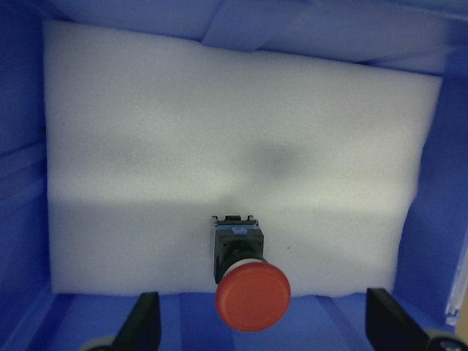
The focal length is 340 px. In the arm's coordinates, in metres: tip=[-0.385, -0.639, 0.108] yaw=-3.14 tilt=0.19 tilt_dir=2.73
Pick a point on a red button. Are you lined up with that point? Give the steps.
Red button: pixel (254, 292)
Spot straight below the gripper: (256, 290)
Offset right in the image ≈ -0.001 m
Offset up in the image ≈ -0.001 m
Image right, in the arm's axes = (cos(yaw), sin(yaw)) = (cos(-3.14), sin(-3.14)) = (-1.000, -0.002)
Image up, in the arm's axes = (-sin(yaw), cos(yaw)) = (0.002, -1.000)
Move = offset right × image right + offset up × image up = -0.001 × (-1.000, -0.002) + (-0.001) × (0.002, -1.000) = (0.001, 0.001) m
New position = tip + move = (-0.385, -0.639) + (0.001, 0.001) = (-0.384, -0.638) m
Distance to move = √(0.001² + 0.001²) = 0.001 m
Lined up (within 0.02 m)? 0.001 < 0.02, so yes
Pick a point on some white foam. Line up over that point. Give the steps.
White foam: pixel (172, 133)
Spot straight below the gripper: (256, 290)
Offset right in the image ≈ -0.037 m
Offset up in the image ≈ 0.073 m
Image right, in the arm's axes = (cos(yaw), sin(yaw)) = (cos(-3.14), sin(-3.14)) = (-1.000, -0.002)
Image up, in the arm's axes = (-sin(yaw), cos(yaw)) = (0.002, -1.000)
Move = offset right × image right + offset up × image up = -0.037 × (-1.000, -0.002) + 0.073 × (0.002, -1.000) = (0.037, -0.073) m
New position = tip + move = (-0.385, -0.639) + (0.037, -0.073) = (-0.348, -0.712) m
Distance to move = √(0.037² + (-0.073)²) = 0.082 m
Lined up already (within 0.02 m)? 0.082 ≥ 0.02, so no
